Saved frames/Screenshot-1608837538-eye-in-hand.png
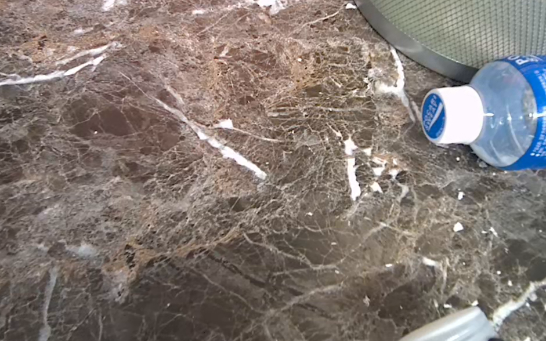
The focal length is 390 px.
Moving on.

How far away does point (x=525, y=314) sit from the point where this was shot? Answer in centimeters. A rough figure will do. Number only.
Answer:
21
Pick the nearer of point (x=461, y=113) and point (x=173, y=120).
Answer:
point (x=461, y=113)
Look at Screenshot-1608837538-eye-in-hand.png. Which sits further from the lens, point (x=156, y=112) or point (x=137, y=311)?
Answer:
point (x=156, y=112)
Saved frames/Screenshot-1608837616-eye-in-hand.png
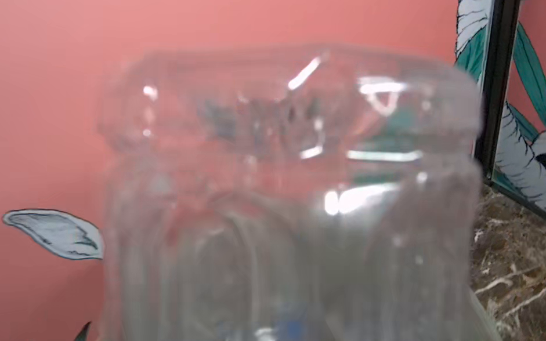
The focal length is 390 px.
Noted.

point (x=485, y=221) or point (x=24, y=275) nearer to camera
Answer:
point (x=24, y=275)
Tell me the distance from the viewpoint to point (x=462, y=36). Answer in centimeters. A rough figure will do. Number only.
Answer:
63
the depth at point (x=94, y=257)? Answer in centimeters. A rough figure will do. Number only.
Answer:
49
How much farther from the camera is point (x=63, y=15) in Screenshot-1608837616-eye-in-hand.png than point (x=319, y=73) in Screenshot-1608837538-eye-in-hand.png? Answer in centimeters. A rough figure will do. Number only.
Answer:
10
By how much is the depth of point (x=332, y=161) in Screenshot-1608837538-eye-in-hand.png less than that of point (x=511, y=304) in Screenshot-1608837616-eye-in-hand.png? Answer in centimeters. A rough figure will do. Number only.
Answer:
31
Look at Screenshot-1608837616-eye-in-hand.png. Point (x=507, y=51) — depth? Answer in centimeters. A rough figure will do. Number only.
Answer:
66
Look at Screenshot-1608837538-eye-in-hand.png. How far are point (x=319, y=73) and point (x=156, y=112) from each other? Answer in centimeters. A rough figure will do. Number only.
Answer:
11
